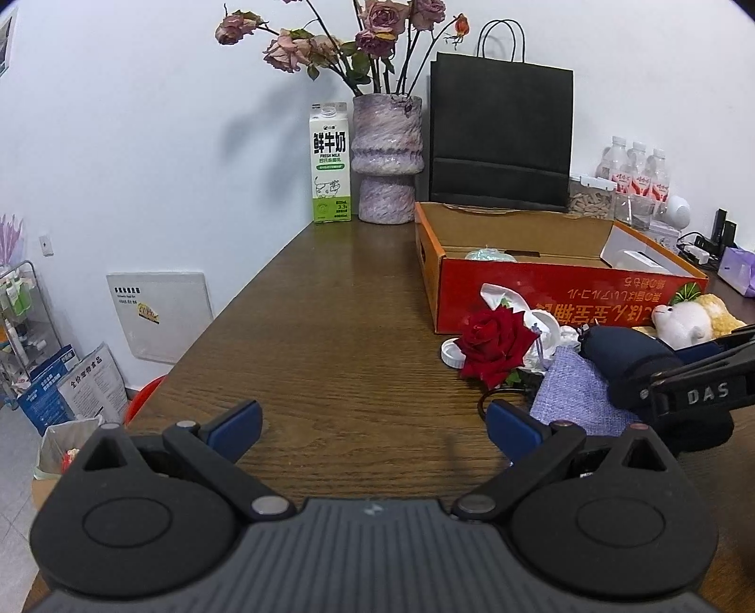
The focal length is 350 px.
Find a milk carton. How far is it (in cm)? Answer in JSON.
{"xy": [331, 163], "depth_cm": 61.4}
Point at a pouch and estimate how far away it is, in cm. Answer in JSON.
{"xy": [580, 397], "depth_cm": 19.7}
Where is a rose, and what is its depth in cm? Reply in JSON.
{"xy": [496, 347], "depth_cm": 23.1}
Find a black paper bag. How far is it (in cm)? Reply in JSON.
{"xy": [500, 137], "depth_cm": 54.1}
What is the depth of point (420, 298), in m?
0.376
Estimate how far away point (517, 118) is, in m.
0.518
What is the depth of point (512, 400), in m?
0.232
